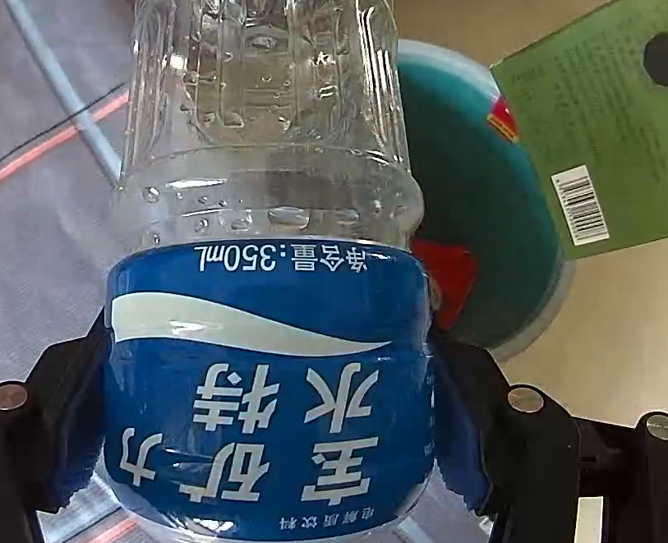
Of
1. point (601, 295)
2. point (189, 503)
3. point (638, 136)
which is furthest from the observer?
point (601, 295)

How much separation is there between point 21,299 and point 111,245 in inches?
1.86

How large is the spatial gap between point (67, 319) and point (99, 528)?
9.1cm

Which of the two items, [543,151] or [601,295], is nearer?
[543,151]

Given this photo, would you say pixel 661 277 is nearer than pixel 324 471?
No

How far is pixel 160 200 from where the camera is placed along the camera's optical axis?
0.079m

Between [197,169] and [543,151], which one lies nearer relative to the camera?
[197,169]

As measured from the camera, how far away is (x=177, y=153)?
3.01 inches

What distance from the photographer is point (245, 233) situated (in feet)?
0.242

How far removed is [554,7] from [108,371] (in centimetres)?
134.2

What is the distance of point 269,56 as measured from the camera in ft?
0.258

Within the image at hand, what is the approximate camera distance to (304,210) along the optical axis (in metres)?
0.077

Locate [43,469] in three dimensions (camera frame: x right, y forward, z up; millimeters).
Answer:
(-41, 63, -32)

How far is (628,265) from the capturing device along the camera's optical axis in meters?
0.903

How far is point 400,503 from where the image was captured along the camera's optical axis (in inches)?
3.05

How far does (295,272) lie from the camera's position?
0.072 metres

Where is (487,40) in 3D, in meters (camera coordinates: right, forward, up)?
(0.344, 0.966, 0.474)

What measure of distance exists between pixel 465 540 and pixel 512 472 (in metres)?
0.169

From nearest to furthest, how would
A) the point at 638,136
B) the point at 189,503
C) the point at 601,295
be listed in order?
the point at 189,503 < the point at 638,136 < the point at 601,295

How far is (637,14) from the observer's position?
0.148m

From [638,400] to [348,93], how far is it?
0.992m

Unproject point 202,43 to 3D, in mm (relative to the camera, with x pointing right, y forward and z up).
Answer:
(-22, 78, 39)
